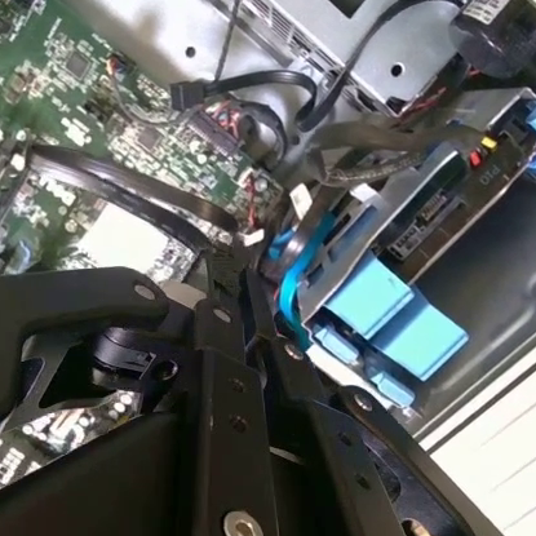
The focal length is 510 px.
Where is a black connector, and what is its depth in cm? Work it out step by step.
Pixel: (187, 93)
Edge pixels: (171, 98), (205, 94)
Apparent span = sqrt((205 - 171)^2 + (98 - 94)^2) = 34 px
Physical span ≈ 1.9 cm
Depth = focal length * physical span / apparent span = 510 * 1.9 / 34 = 28.5 cm
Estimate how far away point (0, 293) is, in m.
0.086
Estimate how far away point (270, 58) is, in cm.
29.8
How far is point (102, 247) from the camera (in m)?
0.336
